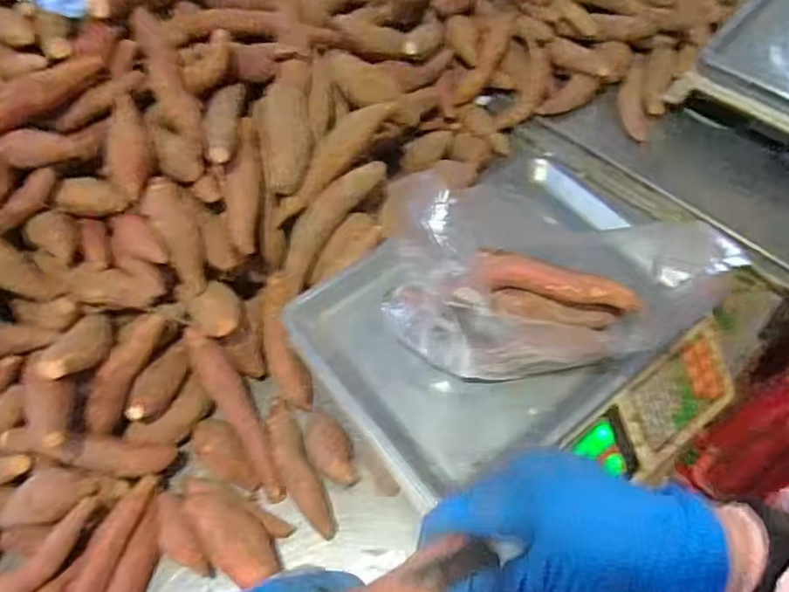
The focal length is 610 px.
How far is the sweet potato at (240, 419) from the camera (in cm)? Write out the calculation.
Edge pixels: (186, 329), (284, 497)
Actual size ≈ 18.9 cm
Size in the image = √((284 − 186)² + (497 − 329)²) = 194 px
Distance from the camera = focal length × actual size / size in the image = 610 × 18.9 / 194 = 59.4 cm
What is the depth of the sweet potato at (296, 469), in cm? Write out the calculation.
Edge pixels: (272, 404), (327, 540)
Actual size ≈ 14.3 cm
Size in the image = √((327 − 272)² + (540 − 404)²) = 147 px
Distance from the camera = focal length × actual size / size in the image = 610 × 14.3 / 147 = 59.3 cm
